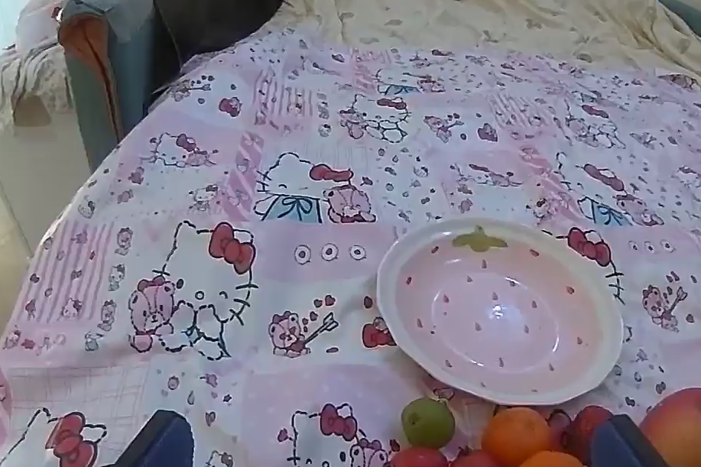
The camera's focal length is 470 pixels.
Quick one: the green fruit @ (427,420) wider than 6 cm? Return a boolean.
false
Tell me whether the green fruit @ (427,420) needs to go down or up in the image to reach the pink strawberry-print plate @ (495,306).
up
To be horizontally centred in the wrist-camera photo, does the pink strawberry-print plate @ (495,306) need to move right or left?
left
